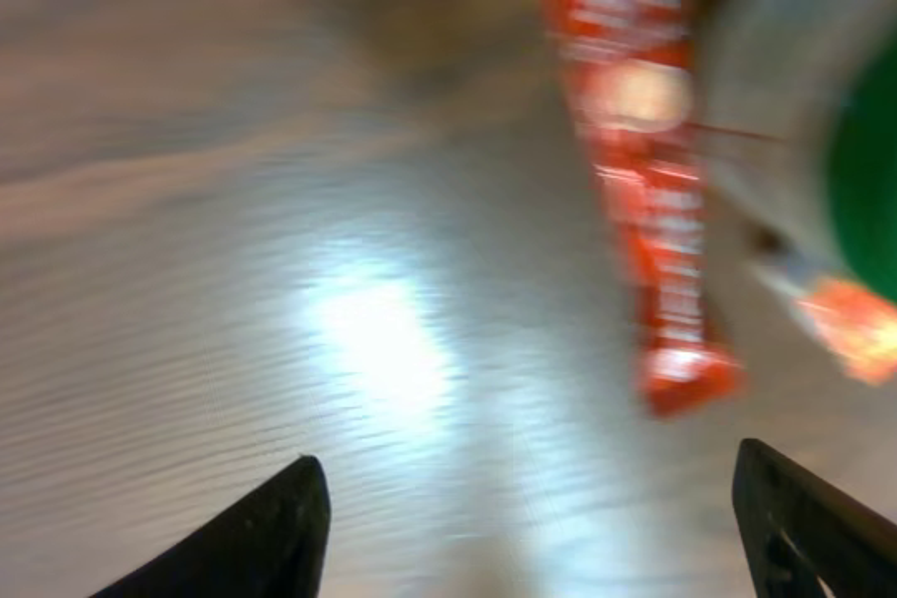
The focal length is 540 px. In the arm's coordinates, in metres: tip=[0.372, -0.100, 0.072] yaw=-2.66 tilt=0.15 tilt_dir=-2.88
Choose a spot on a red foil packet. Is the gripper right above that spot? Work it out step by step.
Red foil packet: pixel (608, 49)
Spot straight below the gripper: (478, 290)
Offset right in the image ≈ 0.034 m
Offset up in the image ≈ 0.070 m
Image right, in the arm's axes = (cos(yaw), sin(yaw)) = (cos(-2.66), sin(-2.66)) = (-0.886, -0.463)
Image up, in the arm's axes = (-sin(yaw), cos(yaw)) = (0.463, -0.886)
Move = offset right * image right + offset up * image up = 0.034 * (-0.886, -0.463) + 0.070 * (0.463, -0.886) = (0.002, -0.078) m
Target = tip + move = (0.372, -0.100) + (0.002, -0.078) = (0.374, -0.178) m
Distance to move = sqrt(0.002^2 + (-0.078)^2) = 0.078 m
Lined up (within 0.02 m)? 0.078 >= 0.02, so no
